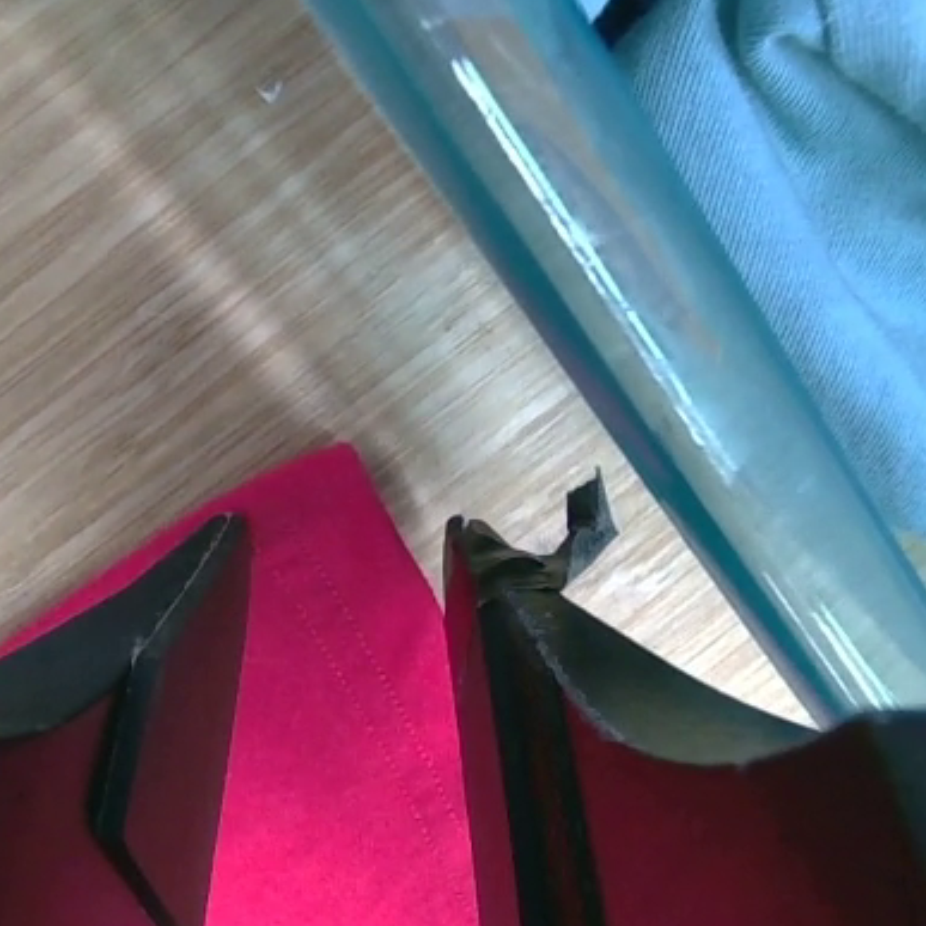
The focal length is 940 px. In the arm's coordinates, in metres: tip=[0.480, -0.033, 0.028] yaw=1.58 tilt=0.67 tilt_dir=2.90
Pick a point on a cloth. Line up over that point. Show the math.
Cloth: at (879, 77)
Going straight down, the gripper lands at: (330, 525)
Gap right in the image: about 0.047 m
Gap up in the image: about 0.066 m
Image right, in the arm's axes = (cos(yaw), sin(yaw)) = (cos(1.58), sin(1.58)) = (-0.009, 1.000)
Image up, in the arm's axes = (-sin(yaw), cos(yaw)) = (-1.000, -0.009)
Move = gap right * image right + gap up * image up = 0.047 * (-0.009, 1.000) + 0.066 * (-1.000, -0.009) = (-0.066, 0.046) m
New position = tip + move = (0.480, -0.033) + (-0.066, 0.046) = (0.414, 0.013) m
Length of the move = sqrt((-0.066)^2 + 0.046^2) = 0.080 m
Lined up to begin with (within 0.02 m)? 0.080 >= 0.02, so no
